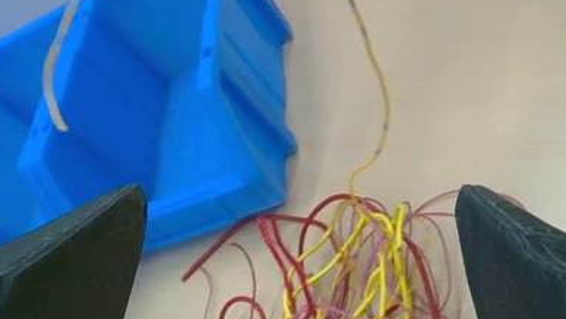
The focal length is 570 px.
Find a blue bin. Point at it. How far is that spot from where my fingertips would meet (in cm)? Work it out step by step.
Where the fingertips would meet: at (300, 195), depth ≈ 14.9 cm
Blue bin: at (170, 84), depth ≈ 56.3 cm
Ahead = object depth - fingertip depth = 56.3 - 14.9 = 41.4 cm
Right of the fingertips ≈ -14.4 cm
Down from the fingertips ≈ -6.4 cm
Total distance = √(ahead² + right² + down²) = √(41.4² + (-14.4)² + (-6.4)²) = 44.3 cm
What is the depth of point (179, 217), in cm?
38.7
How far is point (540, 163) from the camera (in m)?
0.337
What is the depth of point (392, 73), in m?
0.438
